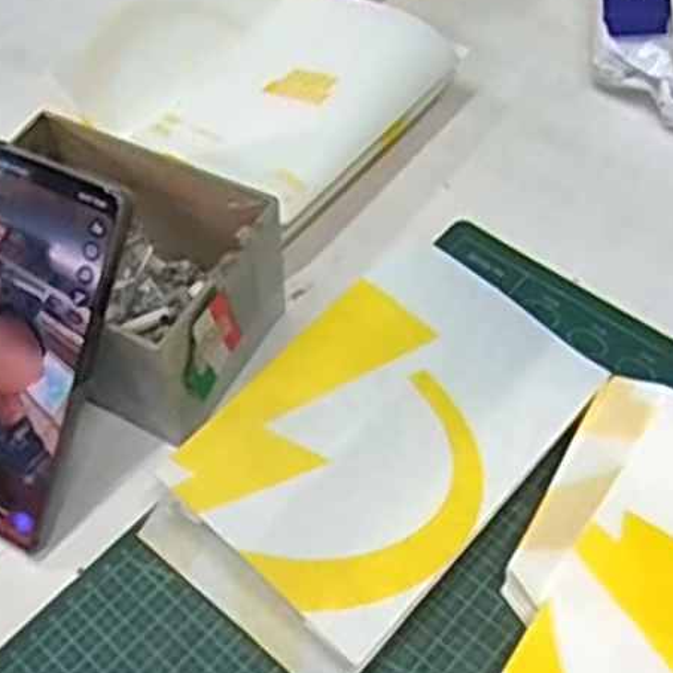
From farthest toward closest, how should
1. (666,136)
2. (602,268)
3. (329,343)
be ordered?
(666,136)
(602,268)
(329,343)

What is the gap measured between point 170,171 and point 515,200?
7.89 inches

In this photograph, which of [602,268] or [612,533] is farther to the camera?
[602,268]

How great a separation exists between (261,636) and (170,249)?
0.202 m

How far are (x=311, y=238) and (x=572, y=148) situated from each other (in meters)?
0.164

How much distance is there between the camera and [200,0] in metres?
0.595

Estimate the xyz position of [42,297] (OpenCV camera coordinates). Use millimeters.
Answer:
(-122, -16, 408)

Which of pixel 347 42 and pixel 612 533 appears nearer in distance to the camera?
pixel 612 533

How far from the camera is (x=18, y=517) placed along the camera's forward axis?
0.431m

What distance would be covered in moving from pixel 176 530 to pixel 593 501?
0.175 metres

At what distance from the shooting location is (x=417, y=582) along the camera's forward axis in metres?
0.409

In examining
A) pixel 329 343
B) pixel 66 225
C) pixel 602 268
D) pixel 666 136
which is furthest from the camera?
pixel 666 136

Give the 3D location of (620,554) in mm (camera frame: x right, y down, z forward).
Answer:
(111, 85, 413)

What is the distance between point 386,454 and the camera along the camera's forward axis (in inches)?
17.00

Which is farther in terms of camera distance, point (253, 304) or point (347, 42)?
point (347, 42)

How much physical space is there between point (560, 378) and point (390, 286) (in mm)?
87

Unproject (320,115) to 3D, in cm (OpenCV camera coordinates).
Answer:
(-0.9, -12.1, 54.5)

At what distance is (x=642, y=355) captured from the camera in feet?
1.633

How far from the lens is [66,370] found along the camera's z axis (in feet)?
1.346

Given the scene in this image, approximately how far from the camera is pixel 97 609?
42.0 cm

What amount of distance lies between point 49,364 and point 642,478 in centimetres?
24.8

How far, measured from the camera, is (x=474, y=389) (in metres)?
0.454

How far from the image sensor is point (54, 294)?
0.405 m
